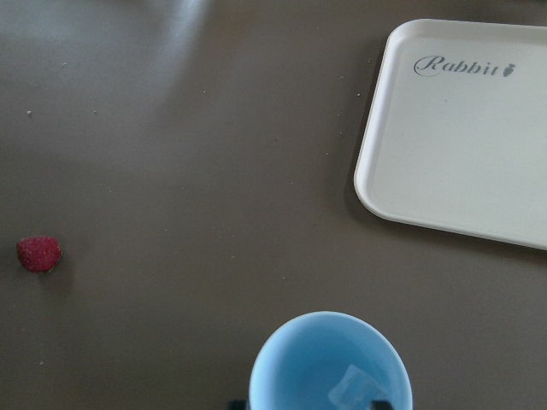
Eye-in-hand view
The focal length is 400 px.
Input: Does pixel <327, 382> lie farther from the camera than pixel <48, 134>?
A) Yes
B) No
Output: B
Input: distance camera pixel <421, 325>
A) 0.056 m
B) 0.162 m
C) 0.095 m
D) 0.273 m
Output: D
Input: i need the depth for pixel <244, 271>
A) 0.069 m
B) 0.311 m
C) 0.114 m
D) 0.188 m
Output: B
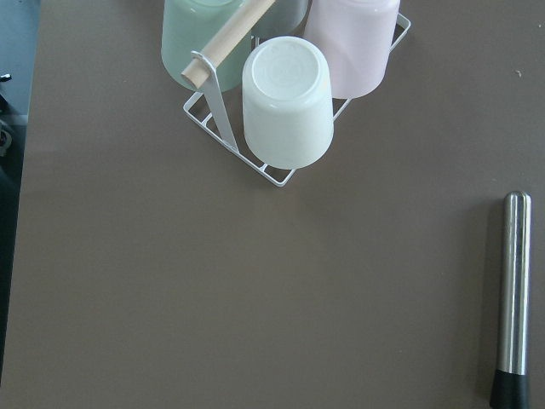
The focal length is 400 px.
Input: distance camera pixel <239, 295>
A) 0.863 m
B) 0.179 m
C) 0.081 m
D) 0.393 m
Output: D
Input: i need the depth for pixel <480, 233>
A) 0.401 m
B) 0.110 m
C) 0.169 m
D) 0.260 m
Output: A
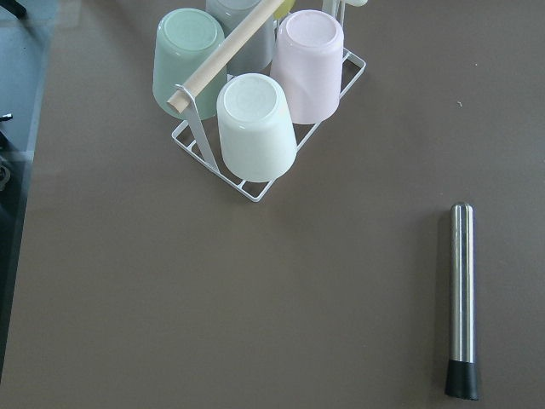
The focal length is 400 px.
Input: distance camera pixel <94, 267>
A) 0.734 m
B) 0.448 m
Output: B
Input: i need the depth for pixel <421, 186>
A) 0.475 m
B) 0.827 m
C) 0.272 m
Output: A
